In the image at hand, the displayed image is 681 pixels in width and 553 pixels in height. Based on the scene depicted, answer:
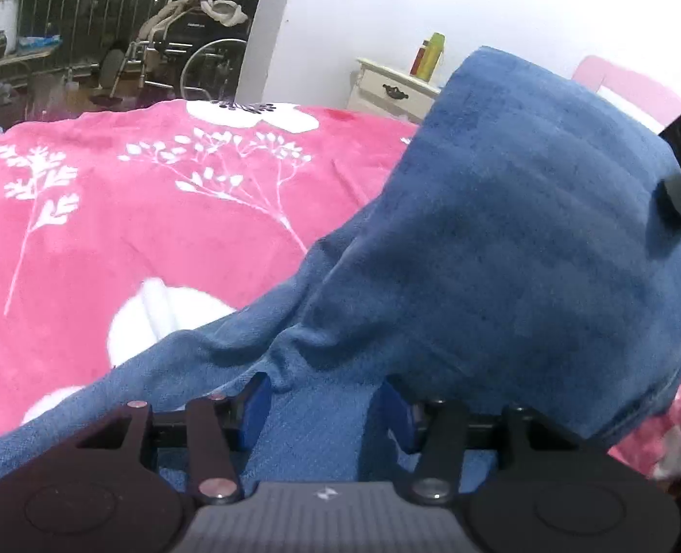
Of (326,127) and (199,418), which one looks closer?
(199,418)

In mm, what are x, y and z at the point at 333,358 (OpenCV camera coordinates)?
(-3, 34, 150)

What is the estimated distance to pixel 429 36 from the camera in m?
1.440

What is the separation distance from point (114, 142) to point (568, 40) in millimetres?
1572

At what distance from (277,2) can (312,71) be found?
1.195ft

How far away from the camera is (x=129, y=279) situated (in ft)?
0.629

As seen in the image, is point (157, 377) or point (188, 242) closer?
point (157, 377)

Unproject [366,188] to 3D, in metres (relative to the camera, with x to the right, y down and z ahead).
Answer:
(0.028, -0.095, 0.385)

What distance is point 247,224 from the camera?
265 millimetres

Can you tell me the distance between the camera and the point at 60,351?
14.2 centimetres

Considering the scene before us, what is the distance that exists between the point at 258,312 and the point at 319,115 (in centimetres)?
46.6

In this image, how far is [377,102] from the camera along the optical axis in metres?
1.433

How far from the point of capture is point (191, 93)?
1603 mm

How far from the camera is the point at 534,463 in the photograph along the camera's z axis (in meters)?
0.061

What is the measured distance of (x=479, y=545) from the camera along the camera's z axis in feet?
0.144

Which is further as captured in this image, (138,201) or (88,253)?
(138,201)
